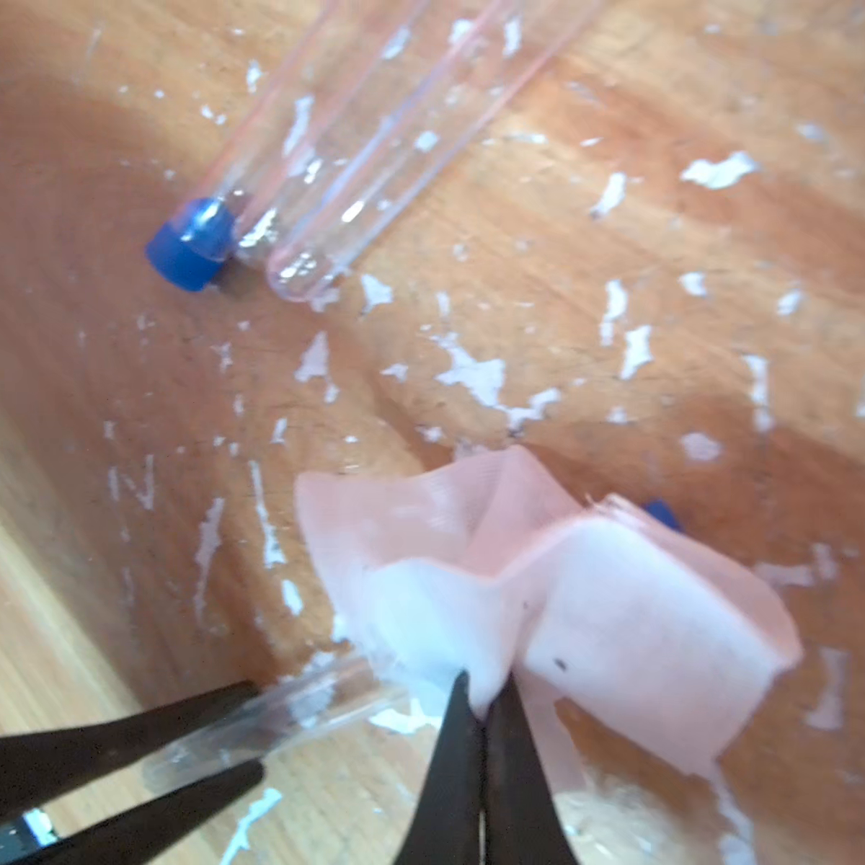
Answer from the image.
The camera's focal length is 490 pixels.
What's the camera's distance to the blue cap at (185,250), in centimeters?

Roughly 12.5 centimeters from the viewpoint.

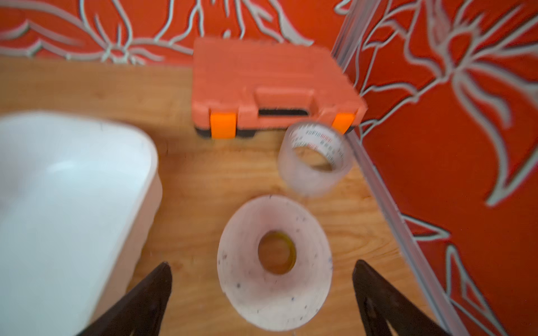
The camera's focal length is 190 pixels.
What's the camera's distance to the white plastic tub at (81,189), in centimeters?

Roughly 20.7 centimeters from the viewpoint.

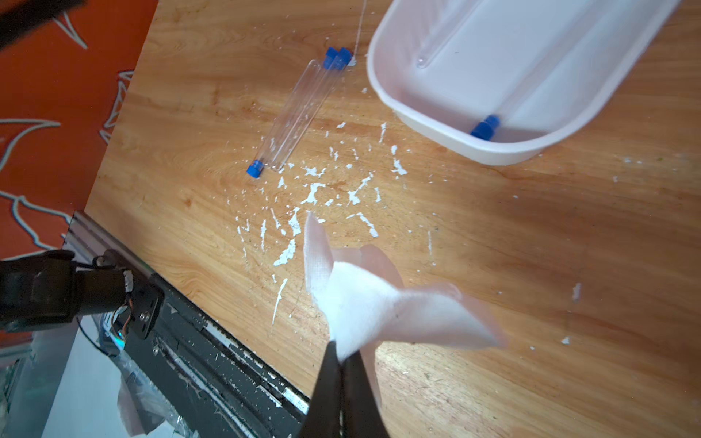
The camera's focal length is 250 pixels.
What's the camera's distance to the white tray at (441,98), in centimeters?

Roughly 23.6 centimeters from the viewpoint.

